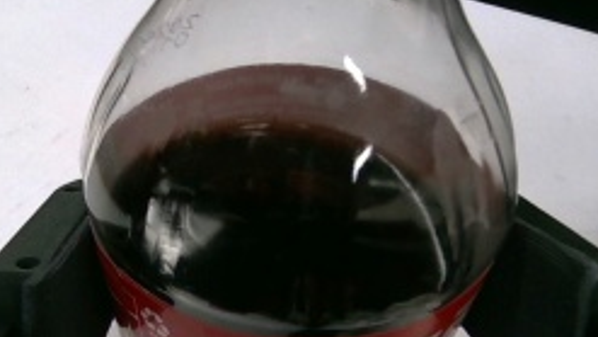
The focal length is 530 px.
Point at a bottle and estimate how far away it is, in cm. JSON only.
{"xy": [301, 173], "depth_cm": 6.5}
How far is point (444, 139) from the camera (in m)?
0.068
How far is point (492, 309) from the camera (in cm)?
9.2
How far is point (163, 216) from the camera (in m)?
0.069
